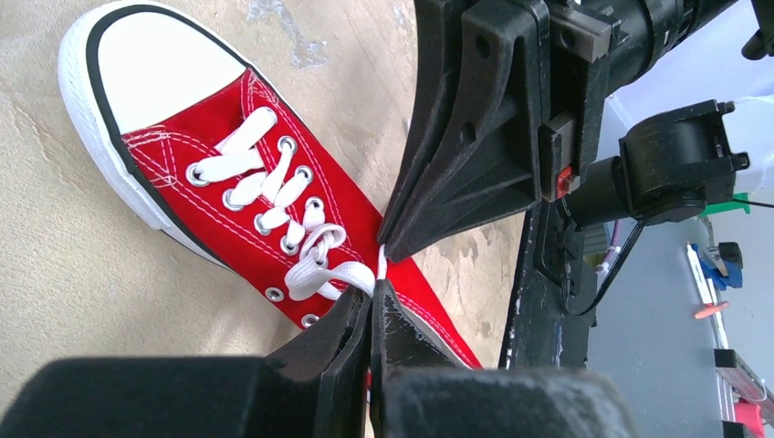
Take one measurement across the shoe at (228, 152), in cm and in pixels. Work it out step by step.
True span: about 8.4 cm
Edge pixels: (148, 224), (285, 102)
Span in pixels = sqrt((285 - 148)^2 + (224 - 102)^2) = 183 px
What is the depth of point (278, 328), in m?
0.206
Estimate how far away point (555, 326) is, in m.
0.364
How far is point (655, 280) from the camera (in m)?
0.553
